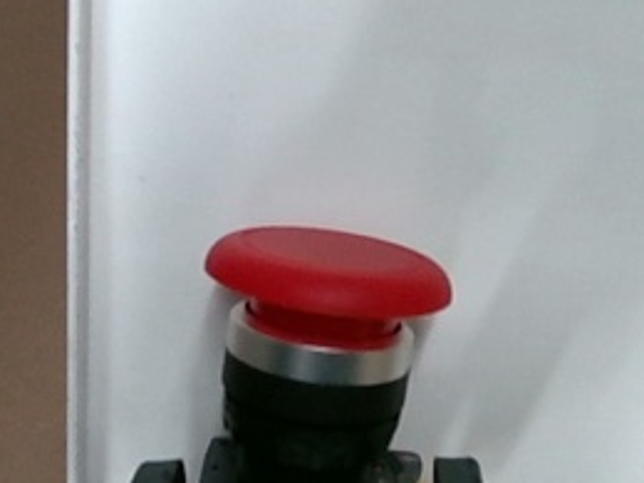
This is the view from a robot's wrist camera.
Say the depth of the point at [253, 127].
Answer: 15.2 cm
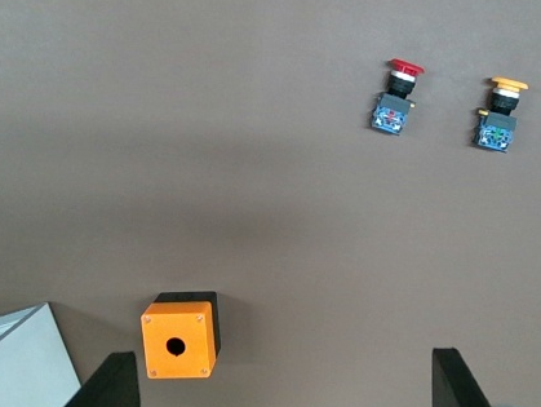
Say the depth of the red-capped button at pixel [398, 98].
Answer: 52.3 cm
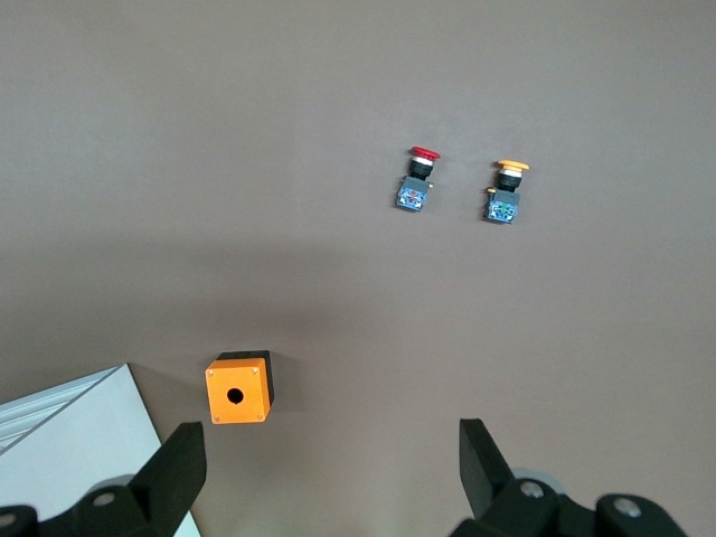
Say the depth of the table at pixel [330, 432].
Answer: 64.3 cm
